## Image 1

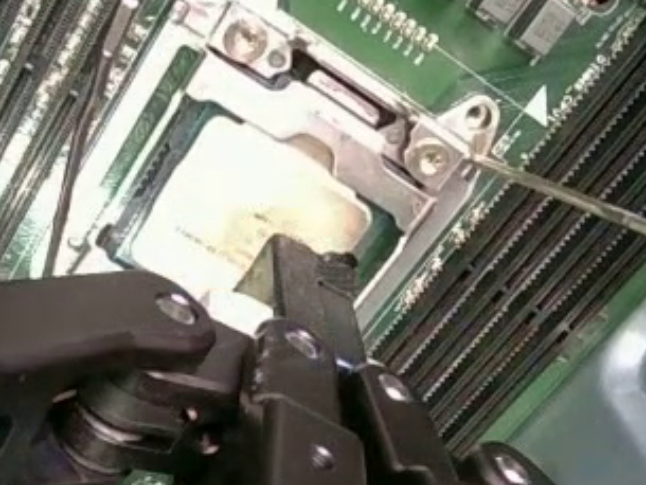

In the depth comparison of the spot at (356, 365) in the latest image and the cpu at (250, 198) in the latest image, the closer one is the spot at (356, 365) in the latest image.
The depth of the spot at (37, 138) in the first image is 17.6 centimeters.
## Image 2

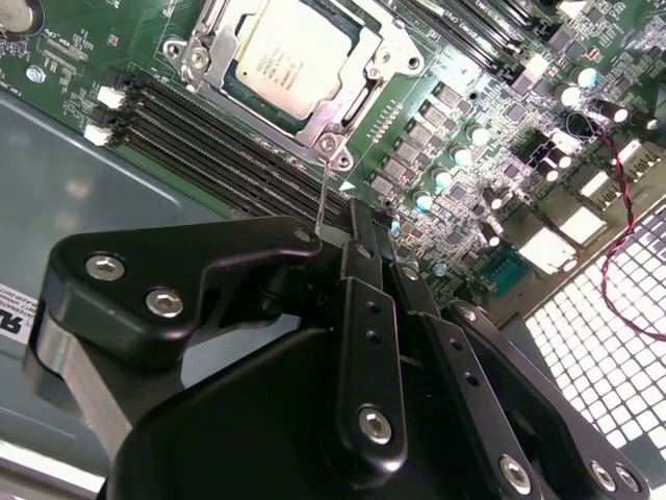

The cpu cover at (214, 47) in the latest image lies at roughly 17.9 centimeters from the camera.
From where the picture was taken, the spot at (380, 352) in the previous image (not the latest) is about 20.5 centimeters away.
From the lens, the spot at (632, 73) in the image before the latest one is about 18.2 centimeters away.
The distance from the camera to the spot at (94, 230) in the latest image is 22.8 centimeters.
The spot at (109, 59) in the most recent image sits 19.0 centimeters from the camera.
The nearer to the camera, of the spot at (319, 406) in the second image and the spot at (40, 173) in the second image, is the spot at (319, 406) in the second image.
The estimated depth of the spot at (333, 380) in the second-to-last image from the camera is 12.4 centimeters.
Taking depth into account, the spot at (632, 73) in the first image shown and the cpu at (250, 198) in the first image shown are 8.2 centimeters apart.
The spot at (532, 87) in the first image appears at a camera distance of 18.5 centimeters.
